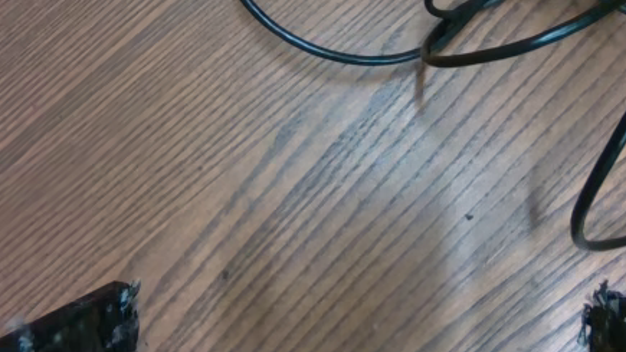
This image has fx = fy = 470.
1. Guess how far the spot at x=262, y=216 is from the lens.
Roughly 24.3 centimetres.
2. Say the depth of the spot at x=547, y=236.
Looks like 21.8 centimetres.
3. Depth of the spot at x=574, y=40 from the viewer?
Estimated at 22.2 centimetres.
